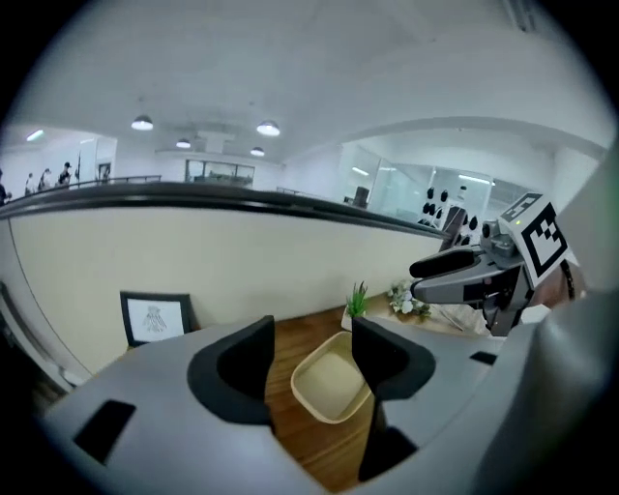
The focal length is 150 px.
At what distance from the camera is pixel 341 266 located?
1.210 feet

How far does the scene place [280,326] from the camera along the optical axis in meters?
0.324

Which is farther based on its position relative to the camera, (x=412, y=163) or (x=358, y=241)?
(x=412, y=163)

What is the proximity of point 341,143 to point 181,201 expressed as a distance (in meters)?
3.305

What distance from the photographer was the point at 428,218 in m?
2.658

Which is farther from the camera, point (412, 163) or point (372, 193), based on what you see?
point (372, 193)

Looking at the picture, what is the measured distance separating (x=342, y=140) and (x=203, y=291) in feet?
10.439

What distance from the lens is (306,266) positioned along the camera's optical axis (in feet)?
1.044

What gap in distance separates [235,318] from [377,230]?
0.418 meters

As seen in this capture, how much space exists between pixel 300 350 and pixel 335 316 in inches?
5.79

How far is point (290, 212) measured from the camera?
0.261 meters

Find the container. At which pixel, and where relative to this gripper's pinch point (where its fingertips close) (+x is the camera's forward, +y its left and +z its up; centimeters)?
(332, 379), offset (10.3, -2.9, -19.6)

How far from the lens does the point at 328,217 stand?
30.0 centimetres

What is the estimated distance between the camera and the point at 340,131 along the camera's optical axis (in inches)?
88.98

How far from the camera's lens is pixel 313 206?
0.328 meters

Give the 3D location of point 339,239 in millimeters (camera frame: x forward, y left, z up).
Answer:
(332, -64, 14)

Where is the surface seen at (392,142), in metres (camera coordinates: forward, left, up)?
(3.001, -2.037, 2.631)

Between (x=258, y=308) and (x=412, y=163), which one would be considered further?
(x=412, y=163)
